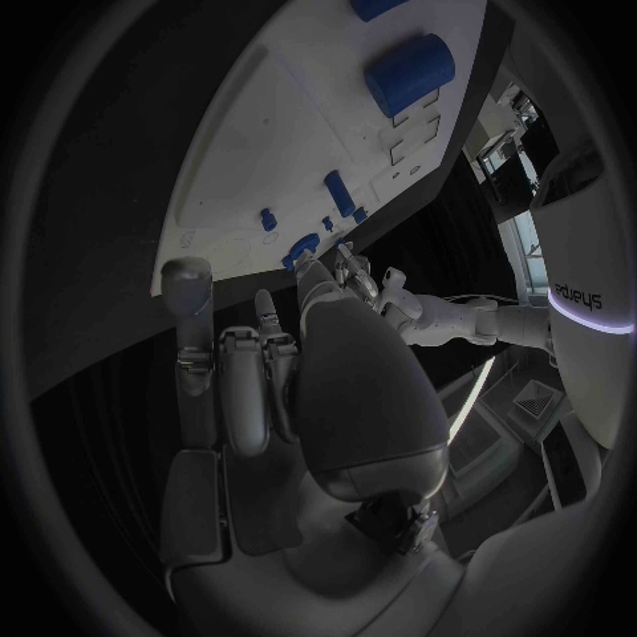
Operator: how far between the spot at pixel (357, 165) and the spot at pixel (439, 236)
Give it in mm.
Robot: Around 1517 mm.
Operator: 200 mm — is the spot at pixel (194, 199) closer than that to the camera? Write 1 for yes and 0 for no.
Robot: 1
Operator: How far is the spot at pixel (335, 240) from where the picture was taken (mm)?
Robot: Estimated at 415 mm.
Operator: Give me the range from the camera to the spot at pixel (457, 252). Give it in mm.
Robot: Estimated at 1180 mm.
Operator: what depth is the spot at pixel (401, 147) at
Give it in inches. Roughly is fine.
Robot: Roughly 6 in from the viewpoint.
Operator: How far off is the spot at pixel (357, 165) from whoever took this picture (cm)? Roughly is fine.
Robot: It's roughly 18 cm from the lens.
